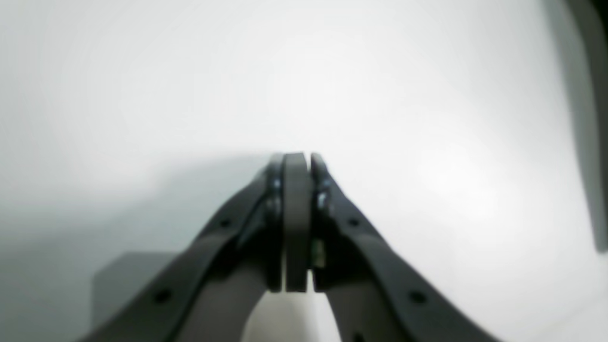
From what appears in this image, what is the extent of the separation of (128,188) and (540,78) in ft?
0.58

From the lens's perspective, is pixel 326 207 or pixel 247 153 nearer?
pixel 326 207

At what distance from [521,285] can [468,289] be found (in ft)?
0.08

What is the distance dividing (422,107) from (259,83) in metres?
0.07

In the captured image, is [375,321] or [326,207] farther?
[326,207]

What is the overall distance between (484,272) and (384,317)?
98 millimetres

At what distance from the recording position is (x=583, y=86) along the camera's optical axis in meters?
0.14

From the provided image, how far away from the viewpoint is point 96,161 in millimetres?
128

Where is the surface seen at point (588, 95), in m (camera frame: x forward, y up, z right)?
(0.142, 0.032, 0.121)

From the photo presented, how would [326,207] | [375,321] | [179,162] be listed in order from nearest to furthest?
[375,321]
[326,207]
[179,162]

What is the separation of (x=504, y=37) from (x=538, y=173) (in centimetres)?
5.9

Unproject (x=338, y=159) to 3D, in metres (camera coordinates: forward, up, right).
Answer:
(0.134, 0.005, 0.014)

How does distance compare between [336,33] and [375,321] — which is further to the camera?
[336,33]

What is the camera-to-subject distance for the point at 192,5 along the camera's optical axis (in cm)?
12.7

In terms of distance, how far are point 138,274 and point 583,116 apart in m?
0.20

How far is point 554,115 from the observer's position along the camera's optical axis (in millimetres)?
141

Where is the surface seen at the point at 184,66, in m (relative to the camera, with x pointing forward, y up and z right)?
(0.129, 0.042, -0.048)

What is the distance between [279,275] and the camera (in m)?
0.10

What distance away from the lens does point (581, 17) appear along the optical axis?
14.0 centimetres

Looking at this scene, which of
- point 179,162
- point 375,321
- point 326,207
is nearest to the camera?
point 375,321

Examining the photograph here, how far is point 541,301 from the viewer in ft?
0.46

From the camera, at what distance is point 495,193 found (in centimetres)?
13.9

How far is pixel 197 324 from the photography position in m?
0.06
